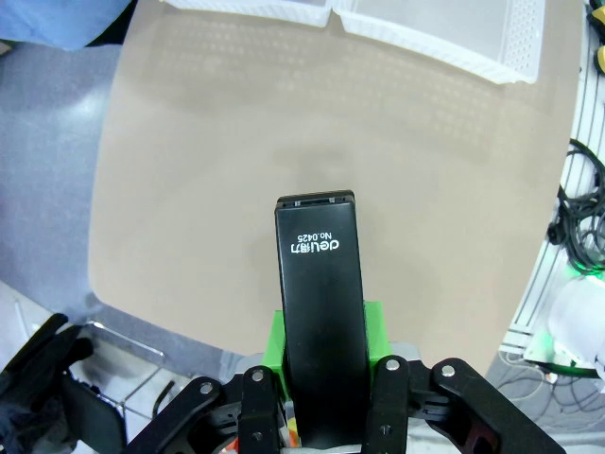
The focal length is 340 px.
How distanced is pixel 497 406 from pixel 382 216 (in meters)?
0.314

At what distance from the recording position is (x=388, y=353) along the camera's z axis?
0.115 m

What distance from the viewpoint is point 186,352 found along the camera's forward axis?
1.485 metres

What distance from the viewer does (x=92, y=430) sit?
1224mm

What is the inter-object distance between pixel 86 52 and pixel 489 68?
5.639 ft

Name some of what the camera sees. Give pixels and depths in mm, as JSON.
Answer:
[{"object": "desk", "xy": [208, 189], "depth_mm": 397}, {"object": "black stapler", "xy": [319, 322], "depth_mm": 112}]

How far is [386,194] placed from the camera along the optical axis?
0.378 metres

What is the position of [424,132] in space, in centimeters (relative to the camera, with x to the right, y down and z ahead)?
(13.5, -11.2, 35.8)

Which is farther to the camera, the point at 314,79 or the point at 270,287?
the point at 270,287

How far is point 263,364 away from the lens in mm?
116

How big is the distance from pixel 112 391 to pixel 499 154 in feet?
6.799

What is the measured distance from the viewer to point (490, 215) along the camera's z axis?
36.9 cm

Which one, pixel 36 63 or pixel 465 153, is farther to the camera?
pixel 36 63

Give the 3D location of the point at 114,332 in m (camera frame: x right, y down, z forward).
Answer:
(-0.967, 0.510, 1.519)

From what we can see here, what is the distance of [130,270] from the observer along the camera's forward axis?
0.433m

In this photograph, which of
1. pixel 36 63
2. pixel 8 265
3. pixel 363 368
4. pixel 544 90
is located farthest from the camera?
pixel 8 265

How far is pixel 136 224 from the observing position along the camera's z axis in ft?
1.367

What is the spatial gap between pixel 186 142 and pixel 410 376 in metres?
0.369
